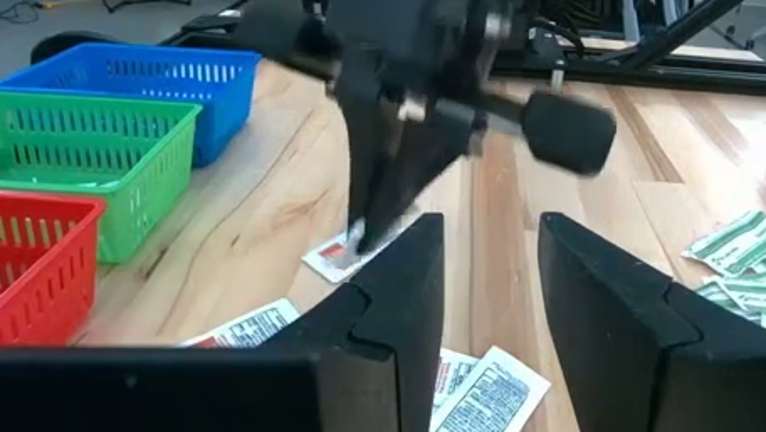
(1) In which lateral direction, left or right, does the green bin at (26, 142) sit relative to the gripper? Reply in plain English.
Solution: That's left.
(2) How far forward, along the gripper's axis, is the green bin at (26, 142) from the tips of the jaws? Reply in plain English.
Solution: 251 mm ahead.
